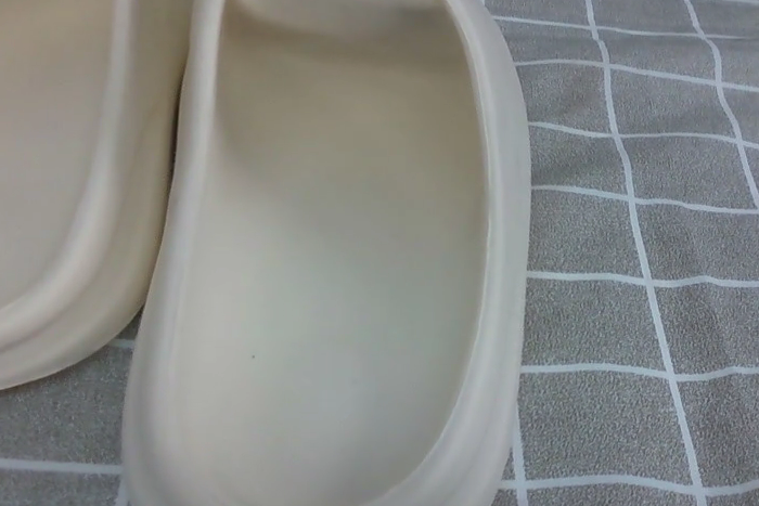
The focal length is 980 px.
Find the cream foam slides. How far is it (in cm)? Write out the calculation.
Location: (329, 257)
Opposite edges: (163, 228), (525, 292)
Size in the image = √((525 - 163)² + (292 - 228)²) = 368 px
Actual size ≈ 9.0 cm
Depth = focal length · actual size / size in the image = 980 · 9.0 / 368 = 24.0 cm
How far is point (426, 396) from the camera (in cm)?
23.0
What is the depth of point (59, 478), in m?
0.23
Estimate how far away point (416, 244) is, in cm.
27.2
